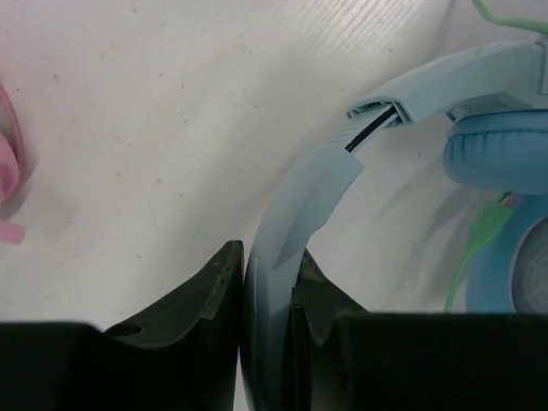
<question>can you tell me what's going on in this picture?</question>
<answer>a black gripper is over the band of a pair of light blue headphones on a pale, speckled surface, with a green cable on the right and something pink at the left edge.</answer>
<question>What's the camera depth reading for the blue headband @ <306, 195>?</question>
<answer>The blue headband @ <306, 195> lies at roughly 107 mm from the camera.</answer>
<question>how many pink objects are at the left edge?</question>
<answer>just one</answer>
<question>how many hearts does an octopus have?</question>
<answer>three</answer>
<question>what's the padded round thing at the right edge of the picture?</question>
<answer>a blue headphone ear cup</answer>
